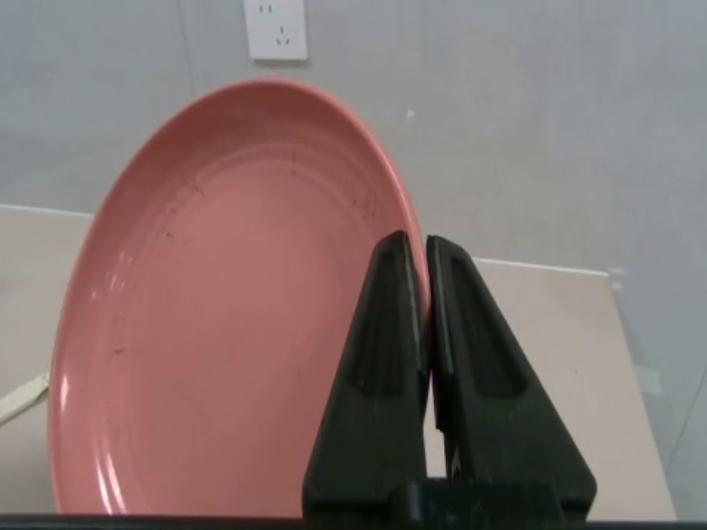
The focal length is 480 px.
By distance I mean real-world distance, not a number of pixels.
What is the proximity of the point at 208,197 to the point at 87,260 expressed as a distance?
5.8cm

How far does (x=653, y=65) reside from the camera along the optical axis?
52.9 centimetres

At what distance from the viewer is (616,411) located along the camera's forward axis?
472 mm

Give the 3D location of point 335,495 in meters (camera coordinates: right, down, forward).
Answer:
(-0.002, 0.031, 0.064)

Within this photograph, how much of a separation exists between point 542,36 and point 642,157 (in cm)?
19.5

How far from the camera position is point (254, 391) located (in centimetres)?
15.9

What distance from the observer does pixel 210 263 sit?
17.8cm

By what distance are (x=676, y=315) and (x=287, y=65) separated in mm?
650

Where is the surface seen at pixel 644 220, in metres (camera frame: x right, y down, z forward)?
(0.384, -0.059, 0.610)

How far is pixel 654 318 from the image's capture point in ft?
2.19

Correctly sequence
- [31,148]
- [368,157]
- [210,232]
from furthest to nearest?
1. [31,148]
2. [210,232]
3. [368,157]

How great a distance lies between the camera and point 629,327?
680mm

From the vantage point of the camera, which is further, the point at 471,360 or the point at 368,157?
the point at 368,157

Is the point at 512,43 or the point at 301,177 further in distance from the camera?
the point at 512,43

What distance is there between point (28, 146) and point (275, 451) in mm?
970

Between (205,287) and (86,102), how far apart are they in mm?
786

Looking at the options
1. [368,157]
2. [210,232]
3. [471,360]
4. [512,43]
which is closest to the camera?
[471,360]

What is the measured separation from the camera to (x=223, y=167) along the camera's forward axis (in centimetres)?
17.7

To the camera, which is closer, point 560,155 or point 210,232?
point 210,232

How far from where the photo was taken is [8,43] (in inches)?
31.71

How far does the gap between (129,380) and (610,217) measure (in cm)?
62.1

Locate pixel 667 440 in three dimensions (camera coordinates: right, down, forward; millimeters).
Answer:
(513, 287, 751)

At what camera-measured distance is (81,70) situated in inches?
30.77
